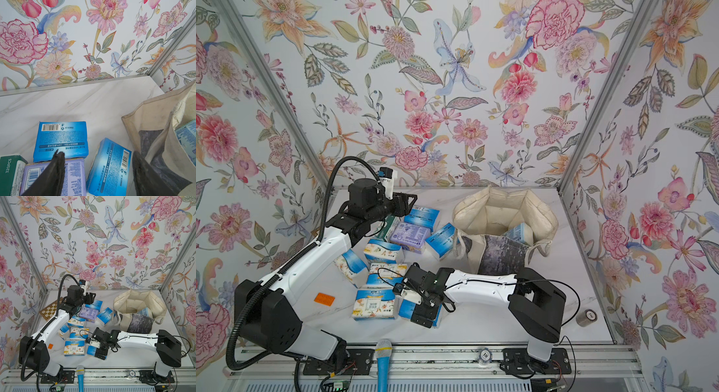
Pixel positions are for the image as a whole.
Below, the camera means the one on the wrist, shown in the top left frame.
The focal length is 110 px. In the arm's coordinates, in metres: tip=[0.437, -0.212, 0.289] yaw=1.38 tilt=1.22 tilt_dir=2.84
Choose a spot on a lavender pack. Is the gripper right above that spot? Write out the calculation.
Lavender pack: pixel (75, 178)
Spot straight below the gripper: (69, 184)
Offset right in the picture: about 0.011 m
Offset up in the picture: about 0.012 m
Picture right, in the arm's axes = (cos(yaw), sin(yaw)) = (cos(1.38), sin(1.38)) = (0.190, 0.982)
Picture up, in the arm's axes = (-sin(yaw), cos(yaw)) = (-0.982, 0.190)
Move = offset right * picture right + offset up * picture up = 0.011 * (0.190, 0.982) + 0.012 * (-0.982, 0.190) = (-0.010, 0.013) m
New position = tip + move = (0.437, -0.212) + (-0.010, 0.013) = (0.427, -0.199) m
Length of the move = sqrt((-0.010)^2 + 0.013^2) = 0.016 m
Lined up (within 0.02 m)? 0.016 < 0.02, so yes
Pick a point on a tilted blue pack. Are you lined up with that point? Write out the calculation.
Tilted blue pack: pixel (110, 166)
Spot straight below the gripper: (69, 184)
Offset right in the picture: about 0.095 m
Offset up in the picture: about 0.038 m
Picture right, in the arm's axes = (cos(yaw), sin(yaw)) = (cos(1.38), sin(1.38)) = (0.190, 0.982)
Picture up, in the arm's axes = (-sin(yaw), cos(yaw)) = (-0.982, 0.190)
Move = offset right * picture right + offset up * picture up = 0.095 * (0.190, 0.982) + 0.038 * (-0.982, 0.190) = (-0.019, 0.101) m
New position = tip + move = (0.437, -0.212) + (-0.019, 0.101) = (0.418, -0.111) m
Length of the move = sqrt((-0.019)^2 + 0.101^2) = 0.103 m
Lined up (within 0.02 m)? 0.103 >= 0.02, so no
